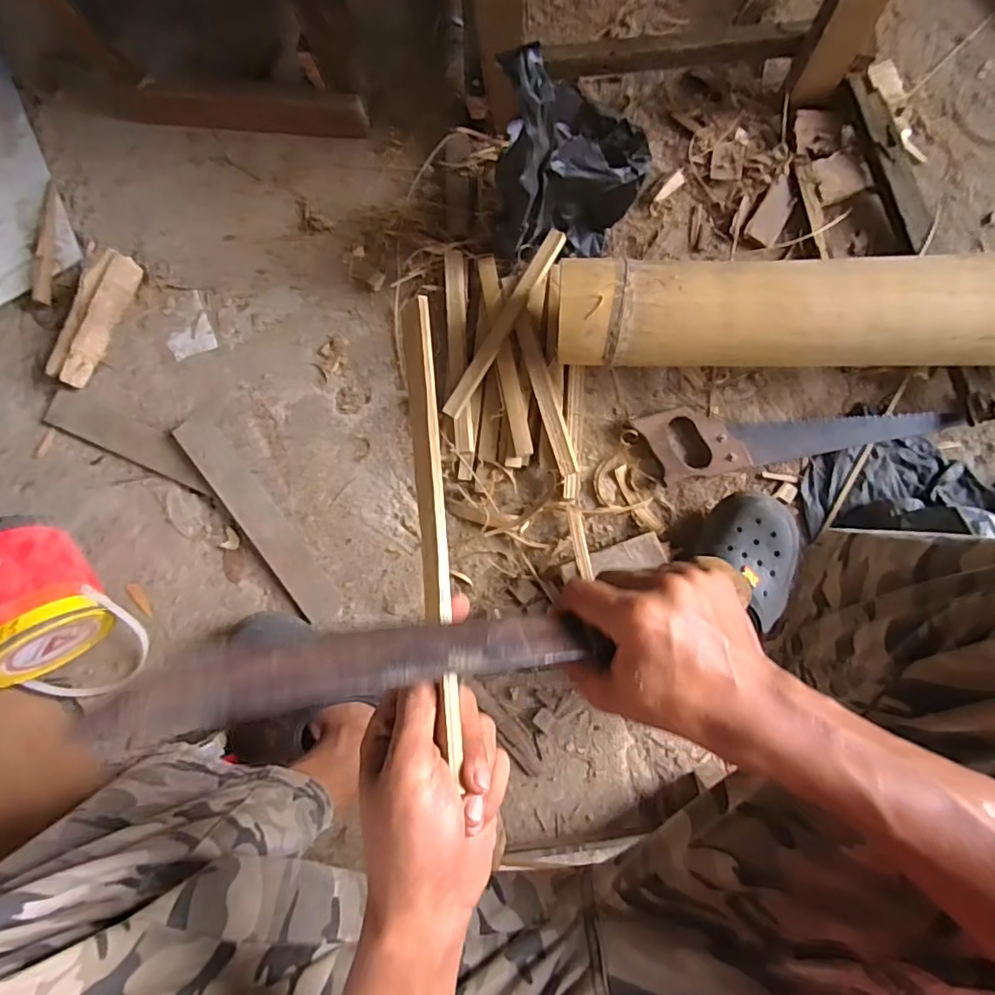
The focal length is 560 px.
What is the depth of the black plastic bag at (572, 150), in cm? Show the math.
Edge pixels: (530, 43), (530, 254)
Actual span ≈ 24.2 cm
Span in the image = 254 - 43 = 211 px
Depth = focal length * actual span / span in the image = 560 * 24.2 / 211 = 64.2 cm
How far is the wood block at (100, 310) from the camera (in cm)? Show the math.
Edge pixels: (124, 255), (60, 383)
Actual span ≈ 20.5 cm
Span in the image = sqrt((124 - 60)^2 + (383 - 255)^2) = 143 px
Depth = focal length * actual span / span in the image = 560 * 20.5 / 143 = 80.3 cm
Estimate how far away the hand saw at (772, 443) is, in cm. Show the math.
Edge pixels: (658, 462), (954, 413)
Actual span ≈ 37.8 cm
Span in the image = sqrt((954 - 658)^2 + (462 - 413)^2) = 300 px
Depth = focal length * actual span / span in the image = 560 * 37.8 / 300 = 70.6 cm
